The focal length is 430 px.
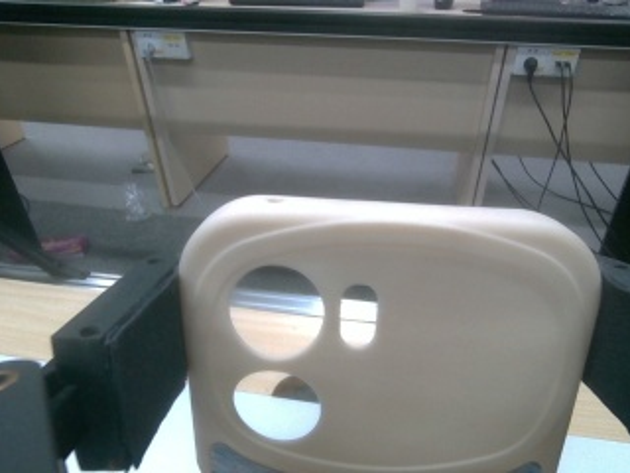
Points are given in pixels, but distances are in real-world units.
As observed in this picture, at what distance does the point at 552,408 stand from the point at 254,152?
2.318 m

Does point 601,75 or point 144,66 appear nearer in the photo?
point 601,75

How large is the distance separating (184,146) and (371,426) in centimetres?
185.1

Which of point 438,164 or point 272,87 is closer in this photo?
point 272,87

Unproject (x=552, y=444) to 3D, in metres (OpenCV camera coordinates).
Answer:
(0.049, 0.043, 0.085)

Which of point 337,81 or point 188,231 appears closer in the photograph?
point 337,81

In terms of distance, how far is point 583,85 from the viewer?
3.919 ft

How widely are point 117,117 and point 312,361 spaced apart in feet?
5.826

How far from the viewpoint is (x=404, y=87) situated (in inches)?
53.53

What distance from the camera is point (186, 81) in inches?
59.27

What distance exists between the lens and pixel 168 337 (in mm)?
83

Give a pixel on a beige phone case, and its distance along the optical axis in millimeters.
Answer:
(414, 336), 82 millimeters

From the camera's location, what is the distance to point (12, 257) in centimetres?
142.9

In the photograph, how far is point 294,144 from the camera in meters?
2.406

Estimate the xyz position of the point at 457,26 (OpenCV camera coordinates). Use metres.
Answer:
(0.309, -0.454, 0.906)

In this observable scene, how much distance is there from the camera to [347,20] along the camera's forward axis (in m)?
0.897

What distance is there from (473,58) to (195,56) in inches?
35.06

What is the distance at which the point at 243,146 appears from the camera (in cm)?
238.2
